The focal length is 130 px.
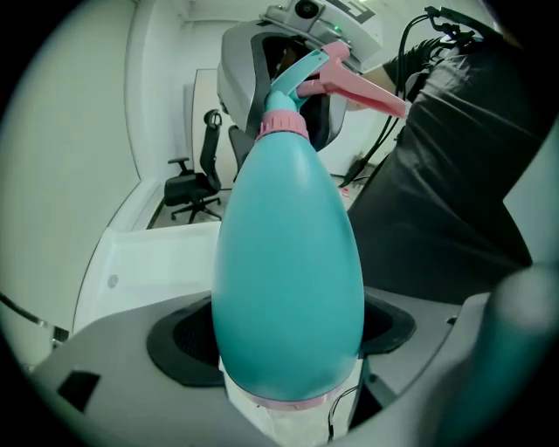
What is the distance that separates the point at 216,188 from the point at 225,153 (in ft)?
3.129

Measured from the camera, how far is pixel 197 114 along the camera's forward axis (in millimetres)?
1352

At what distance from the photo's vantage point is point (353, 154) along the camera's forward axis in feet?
10.093

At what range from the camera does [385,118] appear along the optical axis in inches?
99.15

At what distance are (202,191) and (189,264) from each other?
104.7 centimetres

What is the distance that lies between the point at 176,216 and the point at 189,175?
79.8 centimetres

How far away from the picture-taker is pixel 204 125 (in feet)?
4.855

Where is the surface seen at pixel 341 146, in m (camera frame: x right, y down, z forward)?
(1.405, -1.878, 2.806)

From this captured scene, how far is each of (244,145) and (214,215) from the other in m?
0.894

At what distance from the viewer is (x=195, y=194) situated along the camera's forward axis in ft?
3.634

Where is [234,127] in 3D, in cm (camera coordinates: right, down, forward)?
(-46.8, -91.9, 106.8)

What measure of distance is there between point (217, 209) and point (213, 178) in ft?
1.903

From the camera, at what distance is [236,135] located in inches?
43.75

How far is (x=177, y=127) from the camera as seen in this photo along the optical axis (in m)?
1.564

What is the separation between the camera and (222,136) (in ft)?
5.566

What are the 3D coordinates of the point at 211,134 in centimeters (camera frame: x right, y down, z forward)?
(-64.8, -81.2, 98.1)

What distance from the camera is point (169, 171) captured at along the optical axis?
5.159 feet

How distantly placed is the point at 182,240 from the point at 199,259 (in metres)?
0.109
